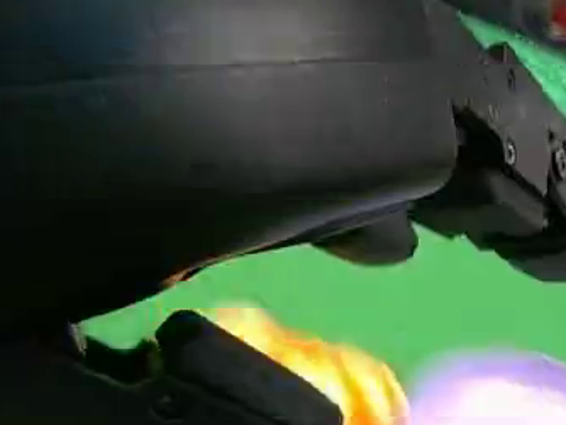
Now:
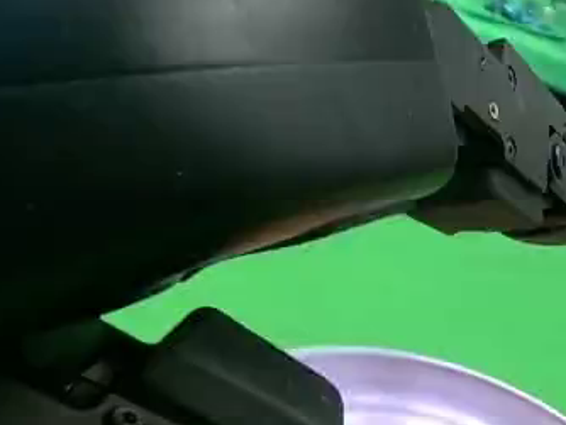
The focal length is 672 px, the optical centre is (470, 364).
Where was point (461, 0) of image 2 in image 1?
out of view
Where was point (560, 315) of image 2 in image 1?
out of view
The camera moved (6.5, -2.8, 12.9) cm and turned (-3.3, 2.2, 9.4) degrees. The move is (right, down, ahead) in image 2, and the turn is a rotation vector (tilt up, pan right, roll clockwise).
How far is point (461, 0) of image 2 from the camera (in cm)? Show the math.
Match in image 1: out of view, so can't triangulate
Depth by eye ~ 84.5 cm
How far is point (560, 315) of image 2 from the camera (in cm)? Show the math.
Match in image 1: out of view, so can't triangulate
Depth by eye ~ 41.5 cm
